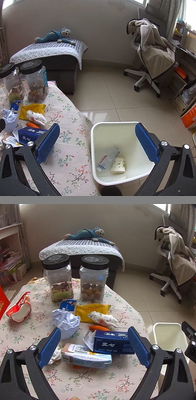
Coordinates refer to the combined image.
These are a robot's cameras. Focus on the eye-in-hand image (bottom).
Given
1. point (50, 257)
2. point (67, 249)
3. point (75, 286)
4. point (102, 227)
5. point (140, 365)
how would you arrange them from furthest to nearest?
point (102, 227)
point (67, 249)
point (75, 286)
point (50, 257)
point (140, 365)

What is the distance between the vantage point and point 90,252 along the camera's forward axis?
49.5cm

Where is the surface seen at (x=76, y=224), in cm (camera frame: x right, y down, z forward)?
(-22.4, -87.8, 76.2)

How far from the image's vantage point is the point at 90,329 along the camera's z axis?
0.279 meters

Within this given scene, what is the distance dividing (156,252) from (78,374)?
59.82 inches

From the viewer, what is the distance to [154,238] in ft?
2.443

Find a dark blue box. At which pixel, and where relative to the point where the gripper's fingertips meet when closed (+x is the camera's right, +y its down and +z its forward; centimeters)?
(113, 343), offset (4.3, 6.0, 7.1)

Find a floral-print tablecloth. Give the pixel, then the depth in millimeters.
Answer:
[69,382], 163 millimeters

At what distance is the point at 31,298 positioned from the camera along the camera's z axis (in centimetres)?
33.5

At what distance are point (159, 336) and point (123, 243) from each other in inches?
42.27

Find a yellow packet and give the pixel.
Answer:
[92, 310]

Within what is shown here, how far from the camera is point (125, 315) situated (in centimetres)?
33.5

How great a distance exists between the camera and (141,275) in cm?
114.0

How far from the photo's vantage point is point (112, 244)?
61.0 centimetres

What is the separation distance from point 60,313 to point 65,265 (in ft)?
0.475

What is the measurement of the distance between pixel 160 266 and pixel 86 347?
145.6cm

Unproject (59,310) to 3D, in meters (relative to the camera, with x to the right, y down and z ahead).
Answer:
(-0.109, 0.024, 0.245)

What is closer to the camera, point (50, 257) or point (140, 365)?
point (140, 365)

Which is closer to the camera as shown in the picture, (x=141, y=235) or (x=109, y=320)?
(x=109, y=320)

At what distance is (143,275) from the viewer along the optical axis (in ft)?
3.763
